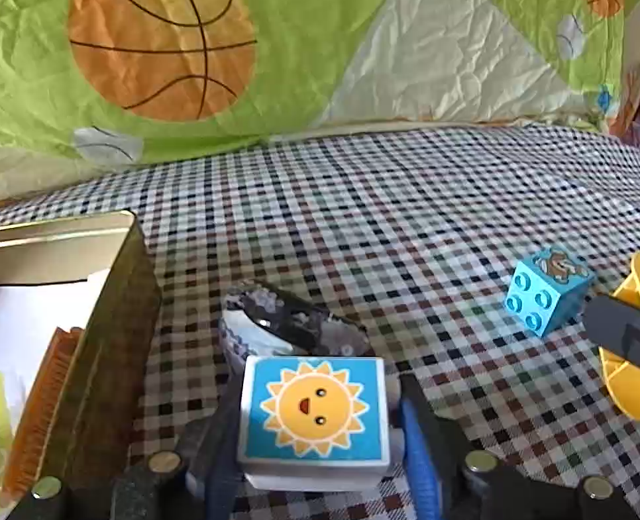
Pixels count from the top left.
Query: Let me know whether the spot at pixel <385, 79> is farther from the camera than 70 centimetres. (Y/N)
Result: N
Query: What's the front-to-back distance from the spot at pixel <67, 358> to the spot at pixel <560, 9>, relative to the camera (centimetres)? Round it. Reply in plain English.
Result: It's 22 centimetres deeper.
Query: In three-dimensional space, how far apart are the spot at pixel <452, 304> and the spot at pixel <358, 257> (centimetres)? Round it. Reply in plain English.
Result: Roughly 7 centimetres in a straight line.
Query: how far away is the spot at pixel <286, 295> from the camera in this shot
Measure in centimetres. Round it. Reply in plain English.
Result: Estimated at 18 centimetres.
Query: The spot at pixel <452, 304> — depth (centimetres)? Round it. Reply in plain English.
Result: 21 centimetres.
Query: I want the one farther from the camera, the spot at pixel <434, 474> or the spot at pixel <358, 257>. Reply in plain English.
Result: That would be the spot at pixel <358, 257>.
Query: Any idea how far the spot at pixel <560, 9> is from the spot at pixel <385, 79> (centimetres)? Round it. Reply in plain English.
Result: Best guess: 28 centimetres.
